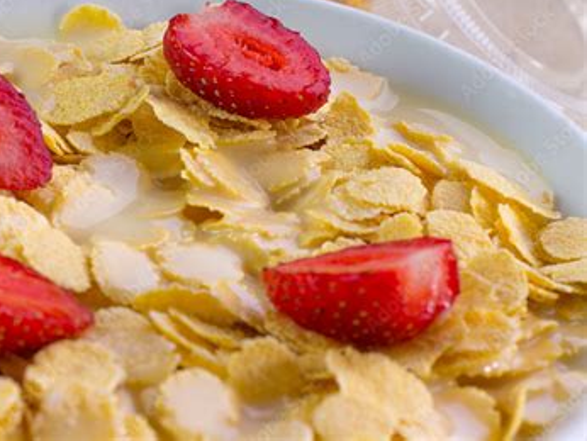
<question>Let me know the length of the strawberry slice at (368,290). Answer in centimeters.</question>
<answer>3.2</answer>
